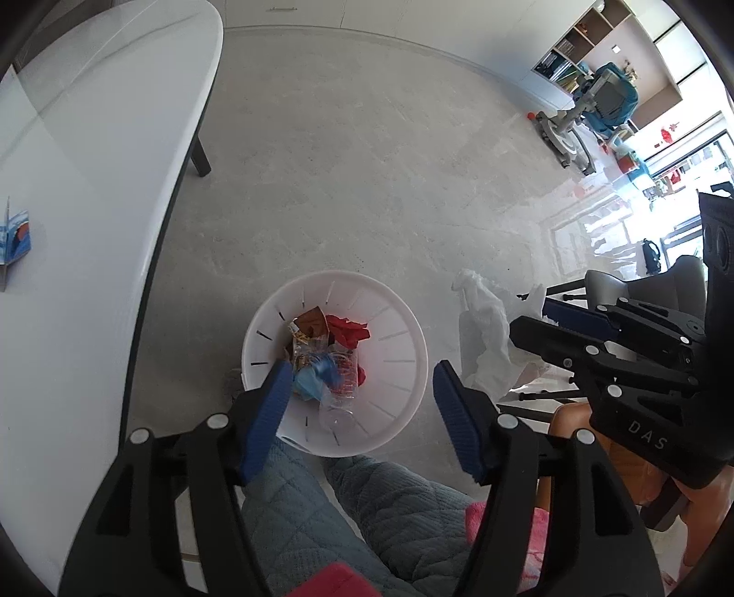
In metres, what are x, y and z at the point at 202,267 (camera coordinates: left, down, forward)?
(0.526, -0.107, 0.821)

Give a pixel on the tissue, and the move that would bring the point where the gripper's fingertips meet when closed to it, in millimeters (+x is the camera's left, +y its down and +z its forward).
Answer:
(486, 331), offset (-67, -18, 11)

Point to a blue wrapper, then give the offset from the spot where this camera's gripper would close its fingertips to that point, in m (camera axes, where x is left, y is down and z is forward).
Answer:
(317,374), offset (0.081, 0.101, 0.365)

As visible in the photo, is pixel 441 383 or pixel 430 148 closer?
pixel 441 383

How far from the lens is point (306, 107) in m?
1.05

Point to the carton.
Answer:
(16, 234)

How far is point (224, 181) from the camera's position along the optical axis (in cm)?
89.1

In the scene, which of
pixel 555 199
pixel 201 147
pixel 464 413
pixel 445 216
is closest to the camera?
pixel 464 413

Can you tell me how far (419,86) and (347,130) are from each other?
0.69 meters

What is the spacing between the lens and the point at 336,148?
3.404 feet

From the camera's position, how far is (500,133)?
1.39 m

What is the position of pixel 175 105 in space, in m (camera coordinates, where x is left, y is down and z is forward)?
(0.143, -0.148, 0.142)

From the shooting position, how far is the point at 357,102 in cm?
112.7

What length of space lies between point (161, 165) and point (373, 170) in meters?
1.03

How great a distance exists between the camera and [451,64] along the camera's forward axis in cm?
147.1

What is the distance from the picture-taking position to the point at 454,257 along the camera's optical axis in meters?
1.07

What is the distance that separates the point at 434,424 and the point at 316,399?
624mm

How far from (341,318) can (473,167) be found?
1.15 m

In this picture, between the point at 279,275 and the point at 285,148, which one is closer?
the point at 279,275

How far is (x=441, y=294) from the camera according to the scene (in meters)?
1.03

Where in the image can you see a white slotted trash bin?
[404, 331]

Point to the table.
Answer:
(92, 183)
